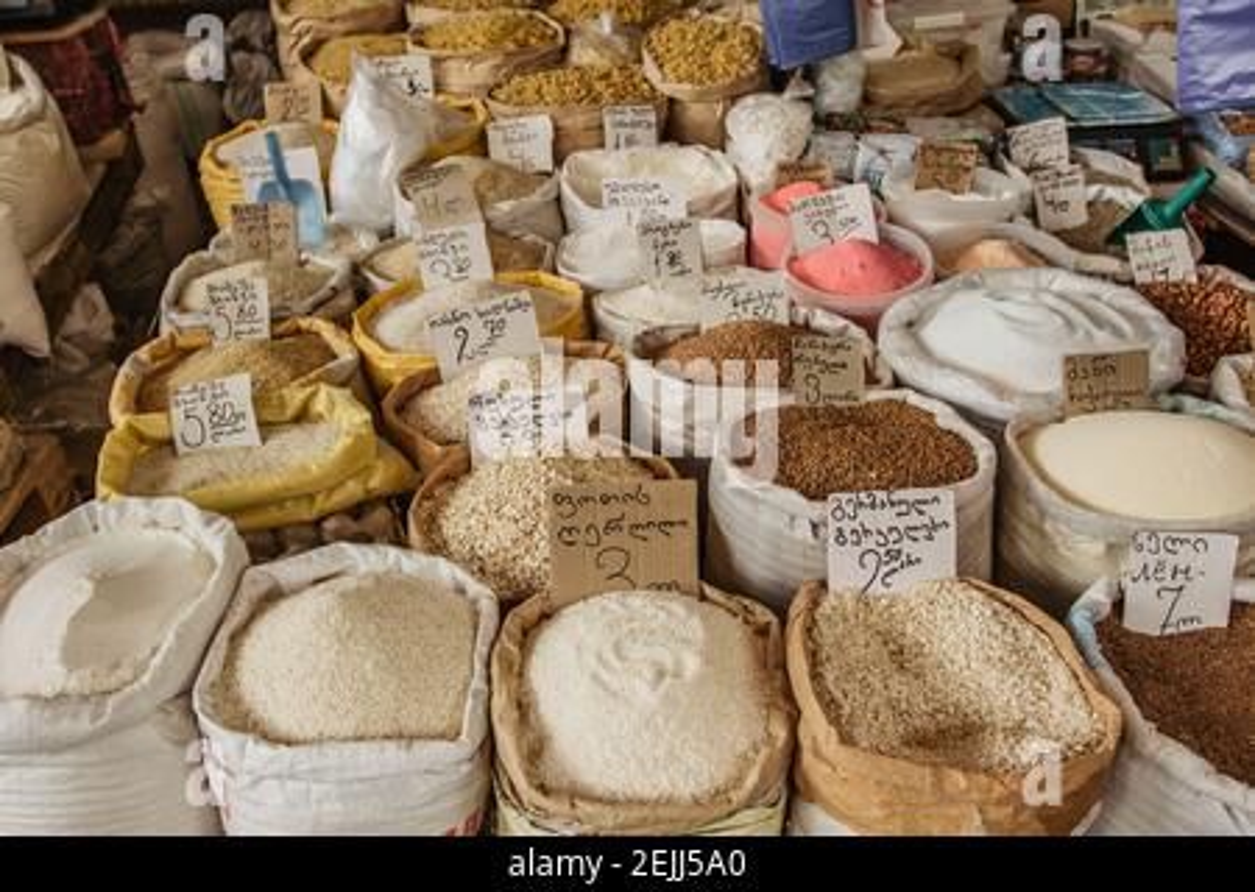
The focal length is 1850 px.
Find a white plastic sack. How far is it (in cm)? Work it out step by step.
Location: (350, 765)
Edge pixels: (336, 832), (375, 547)
Size in the image = √((375 - 336)² + (832 - 547)²) = 288 px
True size ≈ 36.9 cm
Depth = focal length × true size / size in the image = 1850 × 36.9 / 288 = 237.0 cm
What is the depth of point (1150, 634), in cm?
259.3
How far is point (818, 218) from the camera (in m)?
3.63
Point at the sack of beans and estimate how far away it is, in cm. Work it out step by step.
Location: (944, 714)
Edge pixels: (790, 681), (1114, 754)
Size in the image = √((1114 - 790)² + (754 - 681)²) = 332 px
True size ≈ 43.1 cm
Depth = focal length × true size / size in the image = 1850 × 43.1 / 332 = 240.2 cm
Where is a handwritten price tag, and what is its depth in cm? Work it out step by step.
Location: (623, 539)
Edge pixels: (550, 550), (695, 525)
Size in the image = √((695 - 550)² + (550 - 525)²) = 147 px
True size ≈ 20.9 cm
Depth = focal length × true size / size in the image = 1850 × 20.9 / 147 = 263.0 cm
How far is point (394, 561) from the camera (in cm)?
270.7
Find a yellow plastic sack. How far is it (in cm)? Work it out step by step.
Location: (266, 483)
Edge pixels: (99, 469), (377, 439)
Size in the image = √((377 - 99)² + (469 - 439)²) = 280 px
True size ≈ 44.9 cm
Depth = focal length × true size / size in the image = 1850 × 44.9 / 280 = 296.7 cm
